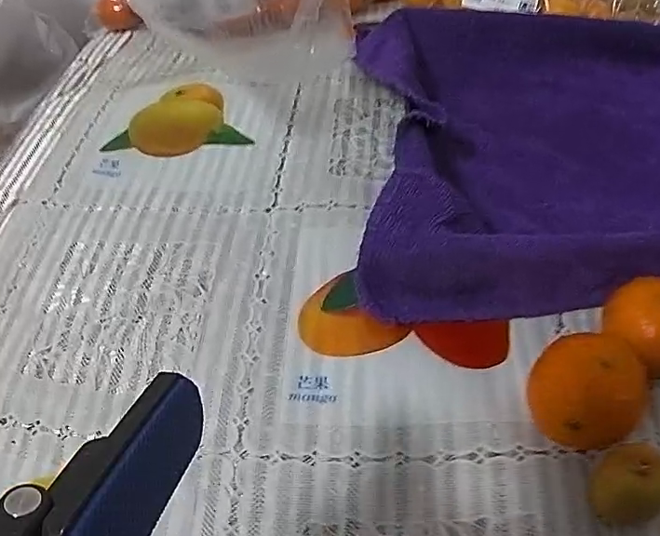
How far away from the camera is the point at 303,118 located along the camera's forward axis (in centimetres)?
31.6

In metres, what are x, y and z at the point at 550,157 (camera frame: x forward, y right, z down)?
(0.278, 0.114, -0.057)

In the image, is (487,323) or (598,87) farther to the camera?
(598,87)

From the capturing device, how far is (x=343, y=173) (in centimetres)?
28.2

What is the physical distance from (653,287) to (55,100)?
36.8 cm

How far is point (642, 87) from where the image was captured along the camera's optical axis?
1.075 feet

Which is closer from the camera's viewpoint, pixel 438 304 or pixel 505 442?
pixel 505 442

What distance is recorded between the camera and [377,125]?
0.309m

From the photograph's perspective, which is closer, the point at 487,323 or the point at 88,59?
the point at 487,323

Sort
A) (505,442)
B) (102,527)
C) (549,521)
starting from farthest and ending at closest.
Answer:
1. (505,442)
2. (549,521)
3. (102,527)

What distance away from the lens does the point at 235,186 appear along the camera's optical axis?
0.922 ft

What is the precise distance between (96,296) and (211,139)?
0.114 m

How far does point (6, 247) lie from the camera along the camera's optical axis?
0.261m

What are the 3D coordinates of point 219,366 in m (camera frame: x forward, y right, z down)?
(0.213, -0.043, 0.037)

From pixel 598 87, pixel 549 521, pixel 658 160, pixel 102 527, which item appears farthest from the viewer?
pixel 598 87

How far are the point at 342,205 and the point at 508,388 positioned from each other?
0.382ft

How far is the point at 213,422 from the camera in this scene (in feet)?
0.647

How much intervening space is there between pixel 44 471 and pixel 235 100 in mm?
232

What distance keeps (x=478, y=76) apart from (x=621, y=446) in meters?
0.236

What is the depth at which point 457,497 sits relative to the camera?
0.174 m

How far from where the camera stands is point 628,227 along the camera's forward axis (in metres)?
0.242

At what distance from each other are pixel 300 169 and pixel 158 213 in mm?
74

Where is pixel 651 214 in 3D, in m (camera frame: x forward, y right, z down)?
(0.247, 0.156, -0.024)
